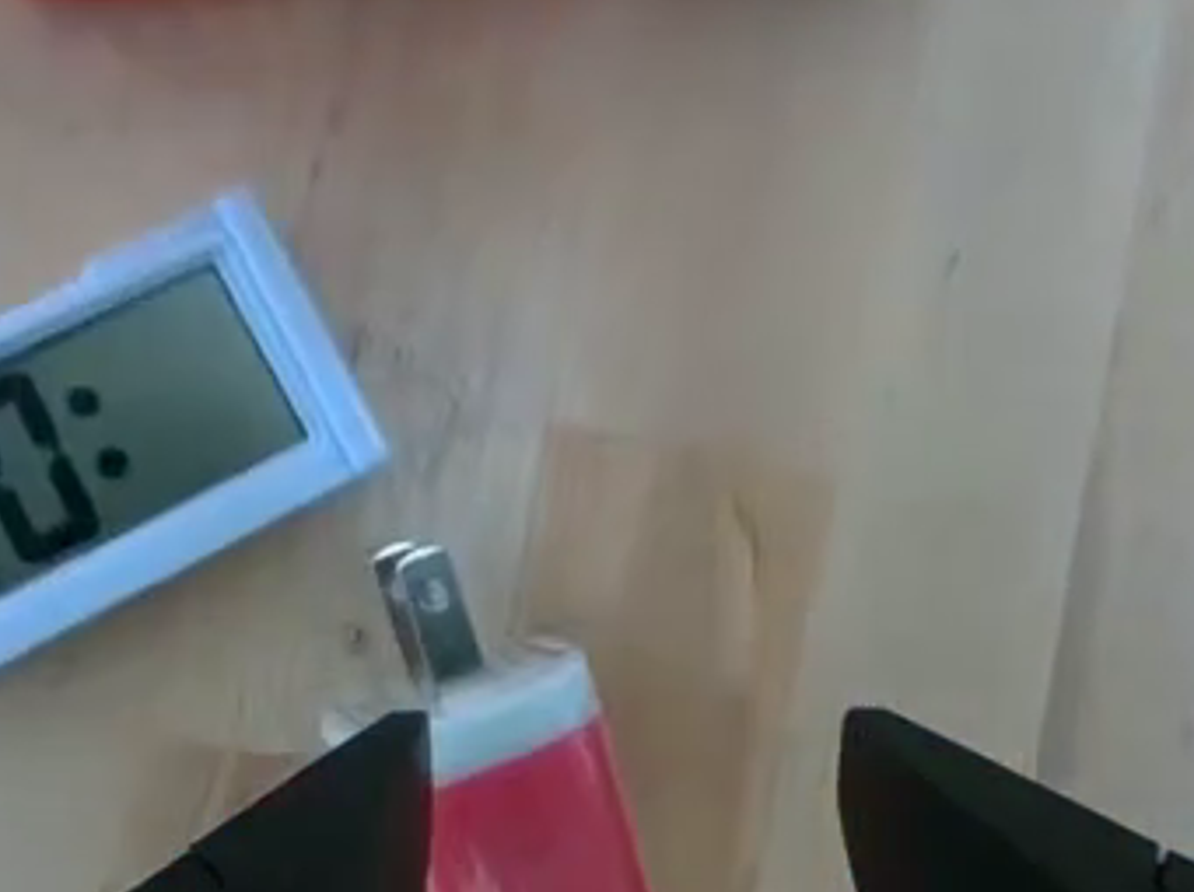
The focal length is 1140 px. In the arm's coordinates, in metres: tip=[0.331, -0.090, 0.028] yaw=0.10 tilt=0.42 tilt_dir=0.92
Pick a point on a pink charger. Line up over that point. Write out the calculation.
Pink charger: at (530, 858)
Going straight down, the gripper lands at: (598, 723)
Offset right in the image ~ -0.007 m
Offset up in the image ~ -0.014 m
Image right, in the arm's axes = (cos(yaw), sin(yaw)) = (cos(0.10), sin(0.10)) = (0.995, 0.100)
Image up, in the arm's axes = (-sin(yaw), cos(yaw)) = (-0.100, 0.995)
Move = offset right * image right + offset up * image up = -0.007 * (0.995, 0.100) + (-0.014) * (-0.100, 0.995) = (-0.006, -0.015) m
New position = tip + move = (0.331, -0.090) + (-0.006, -0.015) = (0.325, -0.105) m
Distance to move = sqrt((-0.006)**2 + (-0.015)**2) = 0.016 m
Lined up already (within 0.02 m)? 0.016 < 0.02, so yes
